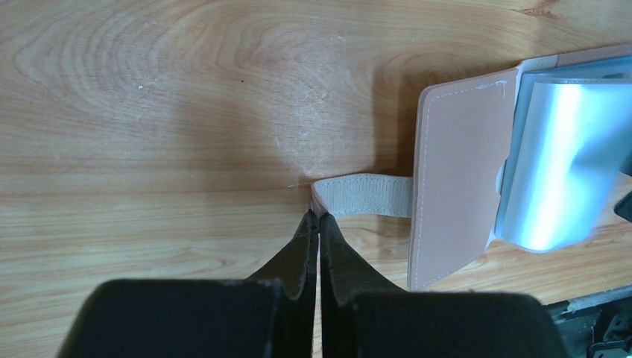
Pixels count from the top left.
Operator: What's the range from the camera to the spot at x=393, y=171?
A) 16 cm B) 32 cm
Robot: A
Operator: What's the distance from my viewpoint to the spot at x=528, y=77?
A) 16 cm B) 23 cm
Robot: A
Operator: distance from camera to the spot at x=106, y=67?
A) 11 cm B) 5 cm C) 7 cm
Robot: A
